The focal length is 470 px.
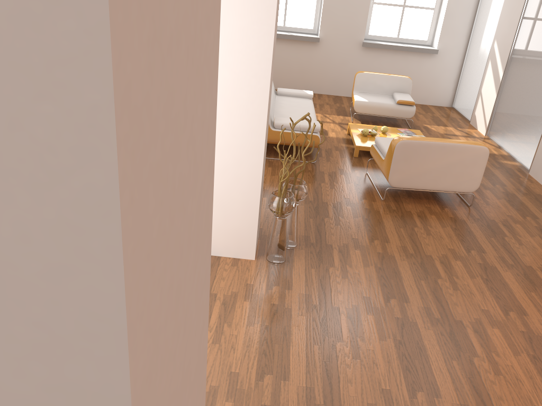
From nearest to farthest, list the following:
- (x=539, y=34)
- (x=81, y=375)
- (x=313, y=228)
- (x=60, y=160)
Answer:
1. (x=60, y=160)
2. (x=81, y=375)
3. (x=313, y=228)
4. (x=539, y=34)

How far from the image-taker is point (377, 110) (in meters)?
7.03

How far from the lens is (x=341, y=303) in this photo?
309 centimetres

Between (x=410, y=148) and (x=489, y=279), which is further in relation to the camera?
(x=410, y=148)

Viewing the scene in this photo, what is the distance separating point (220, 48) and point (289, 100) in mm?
3785

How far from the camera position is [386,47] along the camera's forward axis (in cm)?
833

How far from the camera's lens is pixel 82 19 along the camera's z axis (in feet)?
1.08

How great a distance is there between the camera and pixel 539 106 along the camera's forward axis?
5.73 m

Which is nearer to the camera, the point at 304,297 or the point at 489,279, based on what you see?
the point at 304,297

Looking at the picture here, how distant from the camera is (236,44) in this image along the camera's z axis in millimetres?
2824

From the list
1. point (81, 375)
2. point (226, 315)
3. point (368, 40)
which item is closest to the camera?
point (81, 375)

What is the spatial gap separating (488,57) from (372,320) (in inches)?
235

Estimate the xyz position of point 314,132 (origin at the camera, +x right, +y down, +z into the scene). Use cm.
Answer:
(49, -80, 534)

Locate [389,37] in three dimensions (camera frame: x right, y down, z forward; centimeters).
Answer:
(218, -304, 864)

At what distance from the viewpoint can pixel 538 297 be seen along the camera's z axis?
3.36 metres

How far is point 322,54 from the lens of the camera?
8517mm

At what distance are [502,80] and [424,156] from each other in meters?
3.32

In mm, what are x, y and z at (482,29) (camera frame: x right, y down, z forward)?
(3487, -2867, 7741)

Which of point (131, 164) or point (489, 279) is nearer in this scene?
point (131, 164)

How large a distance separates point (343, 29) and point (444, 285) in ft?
20.1

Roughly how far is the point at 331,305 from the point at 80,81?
2870 millimetres

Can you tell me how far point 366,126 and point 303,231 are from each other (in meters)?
3.04

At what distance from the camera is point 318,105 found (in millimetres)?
7963
